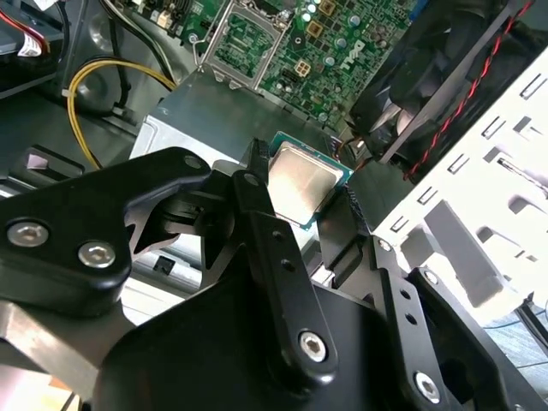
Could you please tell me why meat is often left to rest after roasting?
Resting lets the juices settle back through the meat, so less is lost when it is carved.
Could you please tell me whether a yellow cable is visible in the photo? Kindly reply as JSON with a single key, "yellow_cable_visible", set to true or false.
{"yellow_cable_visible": true}
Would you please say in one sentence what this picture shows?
A black robotic gripper is holding a computer processor near a green circuit board with an empty socket frame.
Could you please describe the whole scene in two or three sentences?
A black gripper with metal screws reaches in from the bottom of the view, with a square processor chip at its fingertips. Behind it are a green circuit board, a black fan with red and black wires, and a loop of yellow cable. A white panel with slots runs along the right side.
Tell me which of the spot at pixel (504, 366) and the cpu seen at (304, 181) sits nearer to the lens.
spot at pixel (504, 366)
